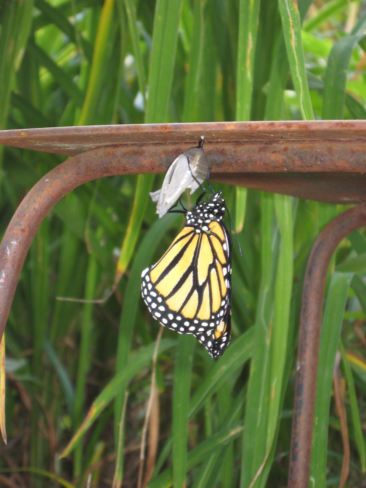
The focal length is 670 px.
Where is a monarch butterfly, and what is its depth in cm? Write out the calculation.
Pixel: (195, 277)
Opposite edges: (190, 333), (209, 172)
Apparent span = √((209 − 190)² + (333 − 172)²) = 162 px
Actual span ≈ 5.6 cm
Distance from the camera = focal length × actual span / apparent span = 670 × 5.6 / 162 = 23.2 cm
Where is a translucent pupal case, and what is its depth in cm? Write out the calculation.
Pixel: (181, 177)
Opposite edges: (156, 212), (202, 140)
Apparent span = √((202 − 156)² + (212 − 140)²) = 85 px
Actual span ≈ 2.3 cm
Distance from the camera = focal length × actual span / apparent span = 670 × 2.3 / 85 = 18.1 cm
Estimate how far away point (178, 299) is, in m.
0.23
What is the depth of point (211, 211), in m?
0.23
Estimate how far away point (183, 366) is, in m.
0.32
